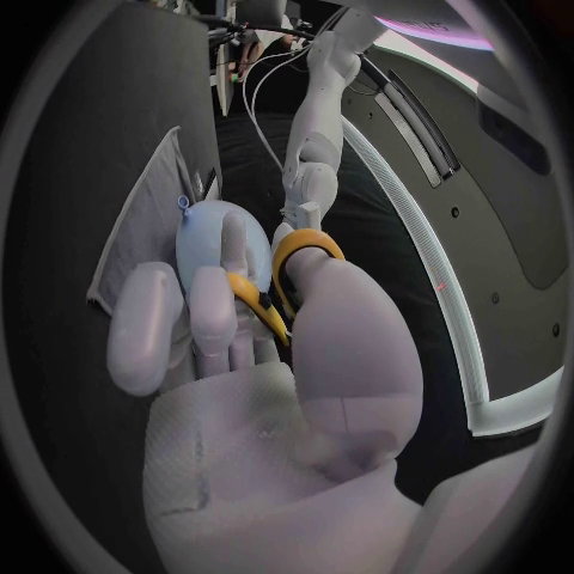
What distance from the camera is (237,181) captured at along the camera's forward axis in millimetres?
1189

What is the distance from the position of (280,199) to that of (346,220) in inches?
21.05

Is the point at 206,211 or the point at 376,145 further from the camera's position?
the point at 376,145

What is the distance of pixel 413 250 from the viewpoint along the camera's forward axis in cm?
118.9

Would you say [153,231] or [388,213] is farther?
[388,213]

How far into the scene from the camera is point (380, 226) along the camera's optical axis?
1.225m

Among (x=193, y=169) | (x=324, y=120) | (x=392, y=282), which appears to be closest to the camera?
(x=324, y=120)

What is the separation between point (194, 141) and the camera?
312 mm

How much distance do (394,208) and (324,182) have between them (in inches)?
63.80

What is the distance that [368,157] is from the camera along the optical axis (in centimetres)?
149.2

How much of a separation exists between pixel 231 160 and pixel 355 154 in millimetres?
1494

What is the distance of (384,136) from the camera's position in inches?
48.76

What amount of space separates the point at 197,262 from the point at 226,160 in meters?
1.478

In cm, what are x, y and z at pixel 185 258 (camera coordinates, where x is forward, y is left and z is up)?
(20.5, 13.9, 3.2)

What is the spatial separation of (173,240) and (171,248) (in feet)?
0.048

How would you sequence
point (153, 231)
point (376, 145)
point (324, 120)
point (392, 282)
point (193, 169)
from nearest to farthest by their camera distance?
point (153, 231)
point (324, 120)
point (193, 169)
point (392, 282)
point (376, 145)

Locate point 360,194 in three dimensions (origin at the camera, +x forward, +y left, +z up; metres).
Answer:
(1.340, -0.745, 0.710)

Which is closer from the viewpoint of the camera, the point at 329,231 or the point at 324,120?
the point at 324,120

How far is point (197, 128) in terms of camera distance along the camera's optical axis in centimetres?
32.5

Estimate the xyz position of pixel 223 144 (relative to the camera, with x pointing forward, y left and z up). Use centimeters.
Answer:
(139.4, 63.9, 122.6)

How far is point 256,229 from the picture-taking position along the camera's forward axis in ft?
0.847

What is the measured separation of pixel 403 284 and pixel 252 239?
1270 millimetres

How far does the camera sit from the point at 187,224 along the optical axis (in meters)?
0.196
